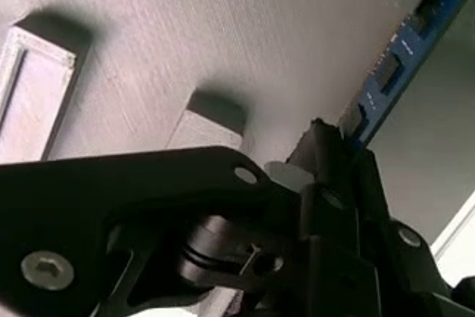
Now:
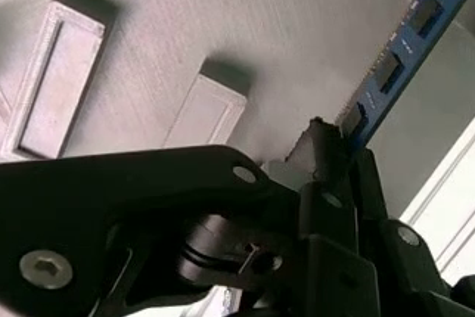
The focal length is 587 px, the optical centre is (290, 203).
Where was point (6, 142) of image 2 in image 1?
out of view
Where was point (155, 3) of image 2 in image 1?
[136, 27]
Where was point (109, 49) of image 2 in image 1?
[83, 79]
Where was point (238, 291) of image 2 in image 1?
on the gripper
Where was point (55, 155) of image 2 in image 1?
hidden
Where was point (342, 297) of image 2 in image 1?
on the gripper
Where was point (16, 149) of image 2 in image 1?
out of view
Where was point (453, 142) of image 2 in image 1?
out of view
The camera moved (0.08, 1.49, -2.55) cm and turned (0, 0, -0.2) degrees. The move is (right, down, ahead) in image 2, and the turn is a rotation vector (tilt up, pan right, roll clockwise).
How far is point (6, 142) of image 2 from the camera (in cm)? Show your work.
Same point in image 1: out of view, so can't triangulate
Estimated depth: about 19.0 cm
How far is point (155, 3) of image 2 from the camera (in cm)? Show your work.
Same point in image 1: (136, 27)
Lens distortion: small
Corrected for the turn = (136, 27) rotated by (0, 0, 0.2) degrees = (137, 26)
Shift in y = 26 - 3 = 23 px
Pixels from centre = 26 - 203 = -177 px
Depth = (focal length * move down - pixels from centre * move ahead) / shift = (587 * 1.49 - (-177) * (-2.55)) / 23 = (874.63 - 451.35) / 23 = 423.28 / 23 = 18.4 cm
